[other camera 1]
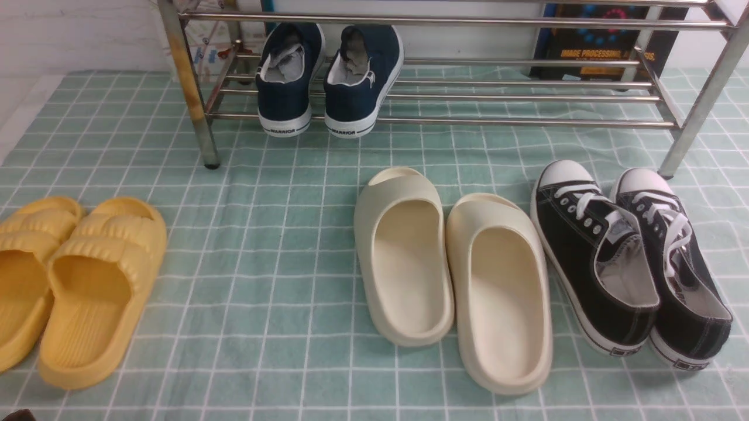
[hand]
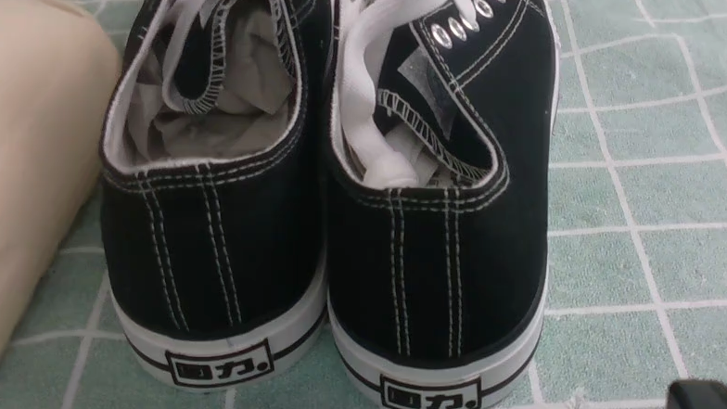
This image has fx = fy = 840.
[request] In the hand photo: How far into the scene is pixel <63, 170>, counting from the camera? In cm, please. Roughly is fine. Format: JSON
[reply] {"result_cm": 32}
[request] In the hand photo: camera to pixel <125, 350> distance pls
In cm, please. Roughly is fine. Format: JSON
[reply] {"result_cm": 28}
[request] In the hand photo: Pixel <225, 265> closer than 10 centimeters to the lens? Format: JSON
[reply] {"result": false}
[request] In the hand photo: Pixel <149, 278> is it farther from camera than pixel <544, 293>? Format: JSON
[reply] {"result": false}
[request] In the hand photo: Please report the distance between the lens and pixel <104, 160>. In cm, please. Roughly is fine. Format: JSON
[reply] {"result_cm": 23}
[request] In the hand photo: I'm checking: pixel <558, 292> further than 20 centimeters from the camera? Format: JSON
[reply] {"result": true}
